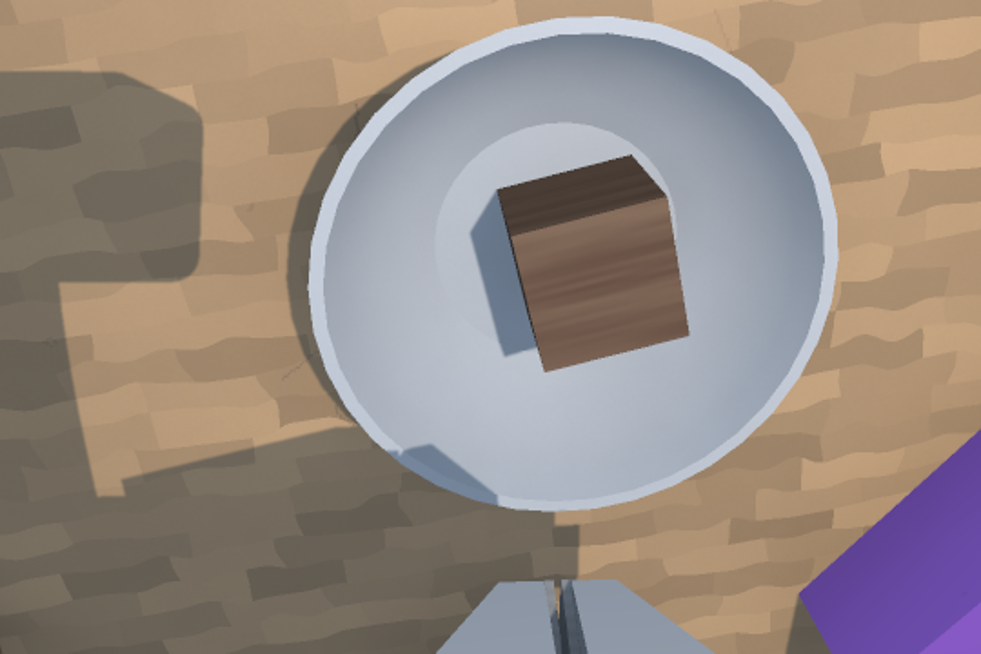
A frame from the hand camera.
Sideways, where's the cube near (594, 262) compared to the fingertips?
0.6 in right.

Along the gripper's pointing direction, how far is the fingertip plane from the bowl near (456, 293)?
4.5 in.

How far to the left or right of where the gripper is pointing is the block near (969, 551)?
4.8 in right.

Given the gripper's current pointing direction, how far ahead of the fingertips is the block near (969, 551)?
3.7 in.

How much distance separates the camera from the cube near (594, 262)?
7.3 in.

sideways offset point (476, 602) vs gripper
0.4 in left.

